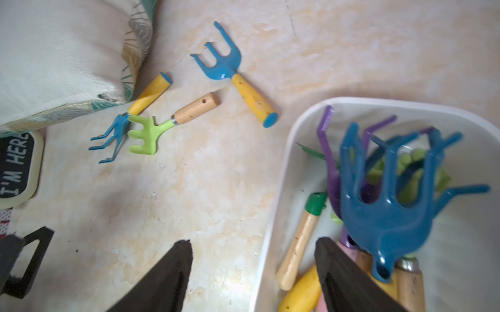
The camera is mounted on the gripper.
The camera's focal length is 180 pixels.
Given the gripper's current pointing direction, how far ahead of the fingertips is the rake at <389, 216>? 4.1 cm.
Given the gripper's current pointing direction, how far ahead of the fingertips is the shallow white storage box at <305, 119>? 11.4 cm.
With depth held fixed, what translation aligns the gripper with the shallow white storage box at <305, 119>? Right 5.4 cm, then up 3.7 cm.
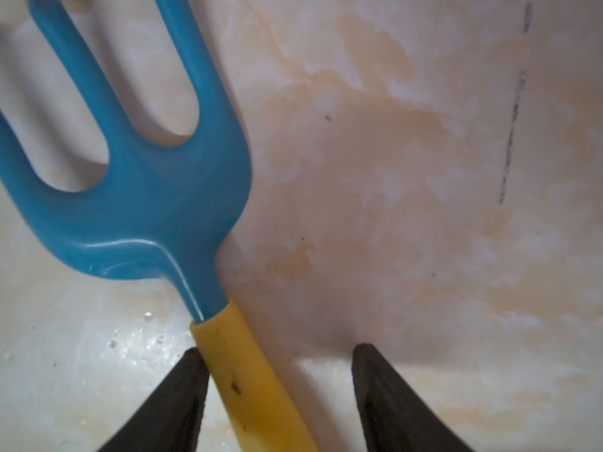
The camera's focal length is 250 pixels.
Given the gripper's current pointing direction, how far ahead of the fingertips is the rake at <148, 203>? 1.2 cm.
With depth held fixed, what translation aligns the gripper with the rake at <148, 203>? Left 4.2 cm, then up 5.7 cm.
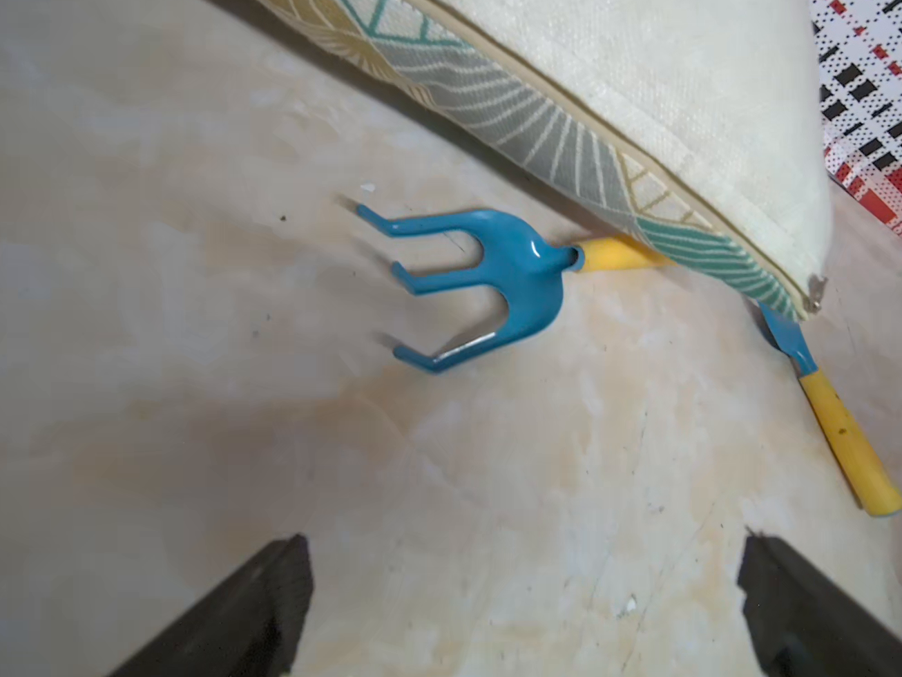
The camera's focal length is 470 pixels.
Given the gripper's current pointing direction, how far ahead of the fingertips is the pillow at <641, 34>? 11.6 cm.
With depth held fixed, what translation aligns the gripper with the pillow at <641, 34>? Right 4.1 cm, then up 9.2 cm.
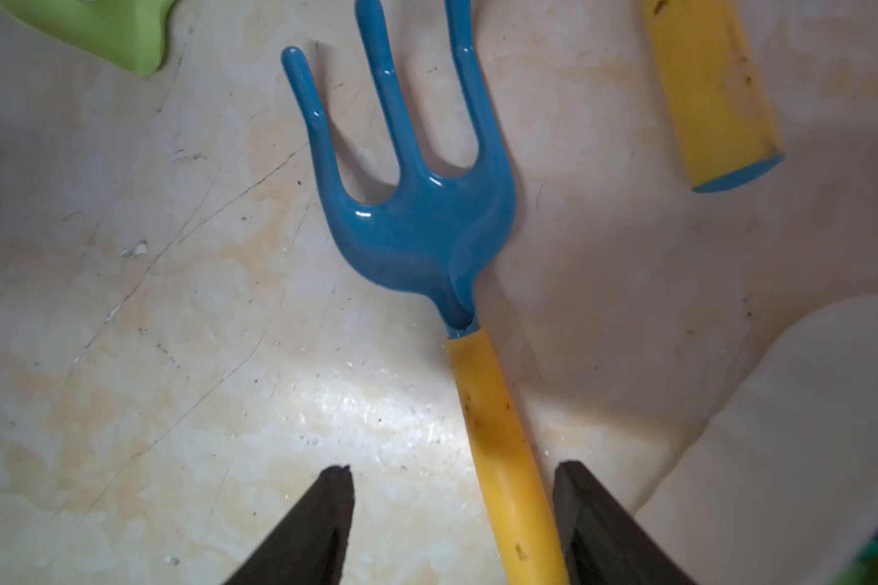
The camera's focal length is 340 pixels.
Given the gripper's current pointing direction, how far ahead of the fingertips is the rake at <423, 224>? 6.6 cm.
With depth held fixed, what translation aligns the gripper with the rake at <423, 224>? Left 1.1 cm, then up 5.3 cm.
